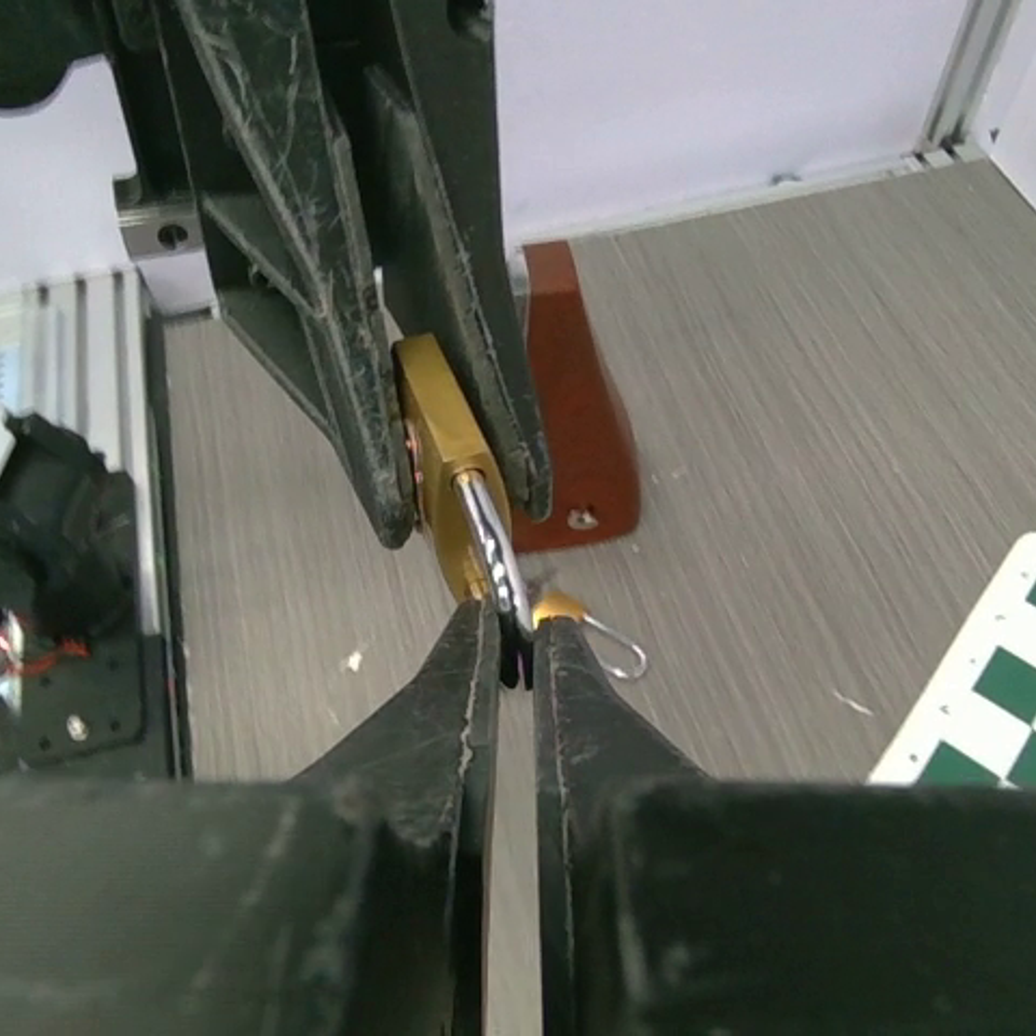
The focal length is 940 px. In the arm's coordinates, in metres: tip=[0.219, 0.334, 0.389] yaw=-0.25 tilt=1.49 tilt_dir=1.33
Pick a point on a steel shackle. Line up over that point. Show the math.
Steel shackle: at (482, 540)
Where the gripper would land: (546, 994)
Error right in the image ≈ -0.005 m
Error up in the image ≈ 0.008 m
Image right, in the arm's axes = (cos(yaw), sin(yaw)) = (cos(-0.25), sin(-0.25)) = (0.969, -0.247)
Image up, in the arm's axes = (-sin(yaw), cos(yaw)) = (0.247, 0.969)
Move = error right × image right + error up × image up = -0.005 × (0.969, -0.247) + 0.008 × (0.247, 0.969) = (-0.003, 0.009) m
Target = tip + move = (0.219, 0.334) + (-0.003, 0.009) = (0.216, 0.343) m
Distance to move = √((-0.003)² + 0.009²) = 0.009 m
Lined up before the move (within 0.02 m)? 0.009 < 0.02, so yes
